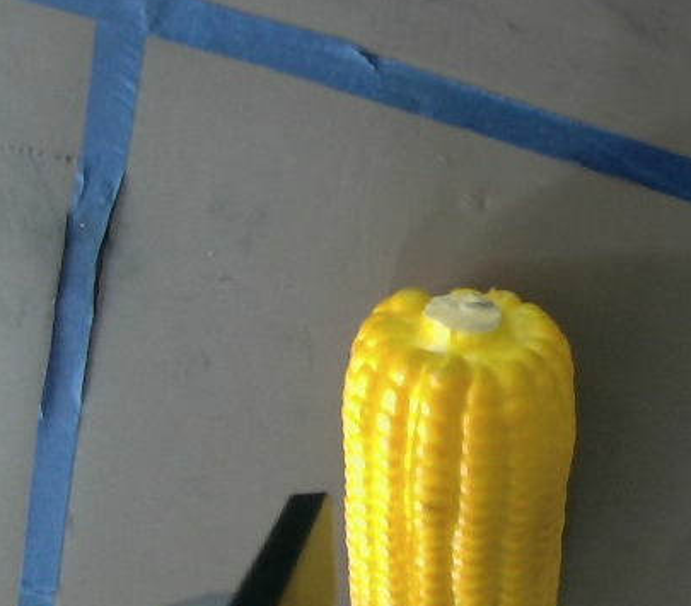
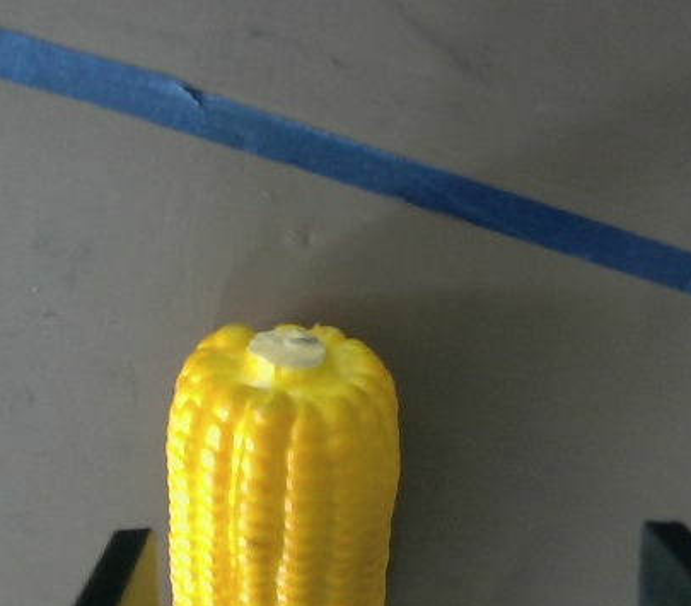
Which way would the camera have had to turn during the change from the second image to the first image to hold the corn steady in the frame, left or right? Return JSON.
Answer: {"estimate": "right"}
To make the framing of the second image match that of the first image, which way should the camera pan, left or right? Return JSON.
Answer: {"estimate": "left"}
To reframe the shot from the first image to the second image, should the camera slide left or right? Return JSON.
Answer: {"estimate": "right"}
